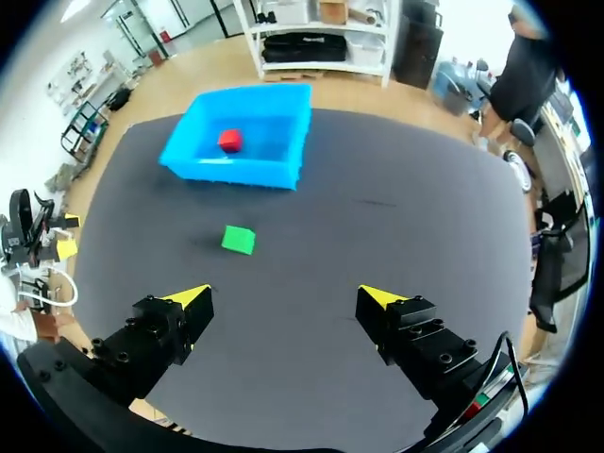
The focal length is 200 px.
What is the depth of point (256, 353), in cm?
22.4
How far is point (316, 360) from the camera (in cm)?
21.0
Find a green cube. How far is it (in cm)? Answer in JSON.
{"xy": [239, 239], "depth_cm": 24.9}
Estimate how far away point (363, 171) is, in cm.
28.3
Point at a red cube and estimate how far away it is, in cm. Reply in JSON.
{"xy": [229, 140], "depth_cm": 30.2}
